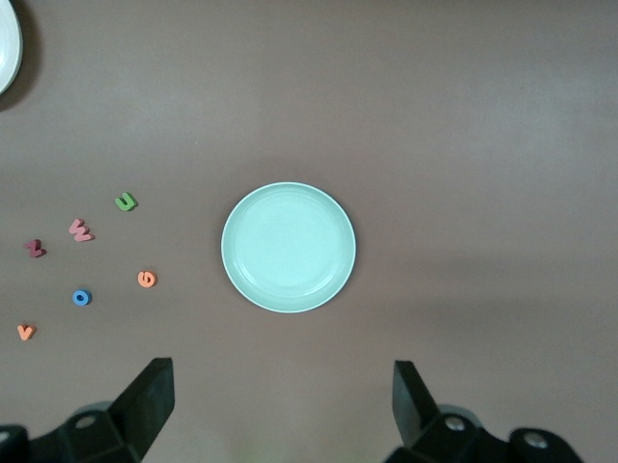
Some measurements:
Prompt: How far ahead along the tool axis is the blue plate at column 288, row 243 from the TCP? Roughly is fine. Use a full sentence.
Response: Counting only the direction the gripper points, the blue plate at column 288, row 243 is ahead of the jaw tips by 16 in.

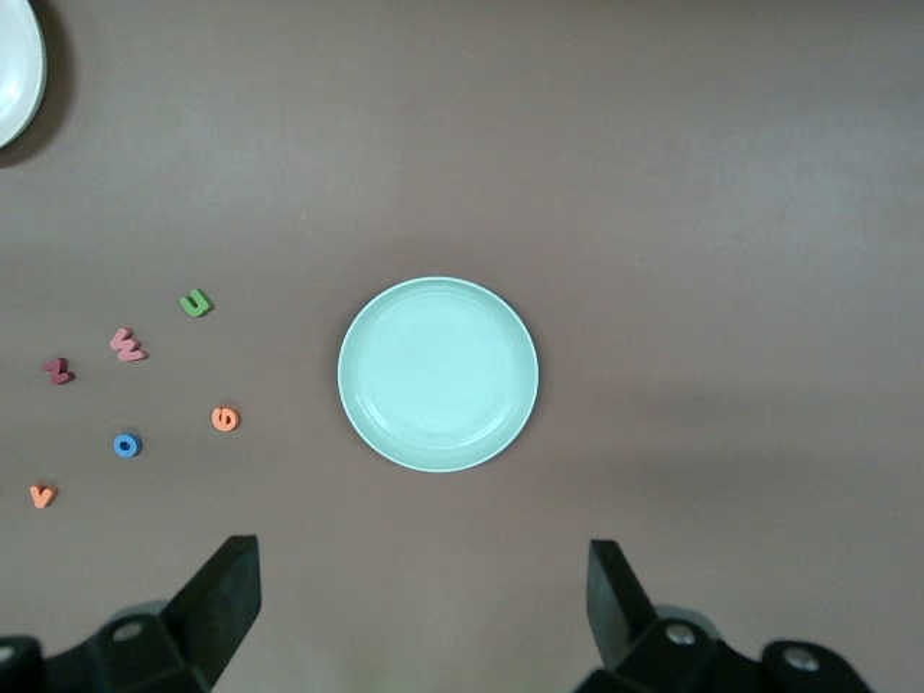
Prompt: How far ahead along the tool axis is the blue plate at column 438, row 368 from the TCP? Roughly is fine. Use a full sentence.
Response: Counting only the direction the gripper points, the blue plate at column 438, row 368 is ahead of the jaw tips by 16 in.

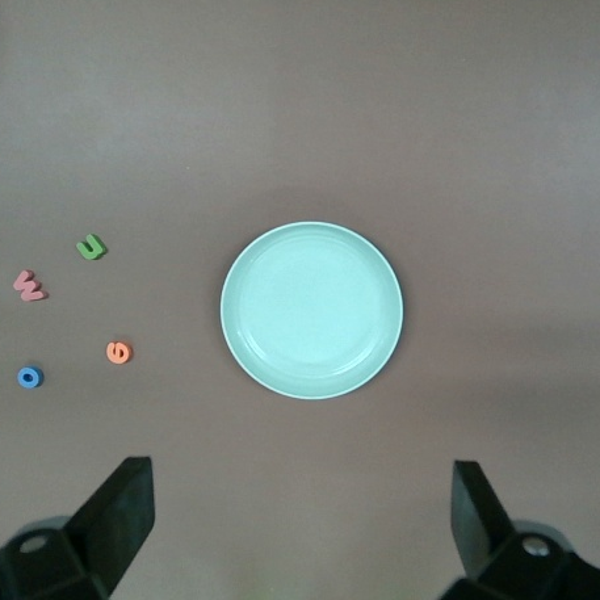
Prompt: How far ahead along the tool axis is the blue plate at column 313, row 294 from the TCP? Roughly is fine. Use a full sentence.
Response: Counting only the direction the gripper points, the blue plate at column 313, row 294 is ahead of the jaw tips by 16 in.

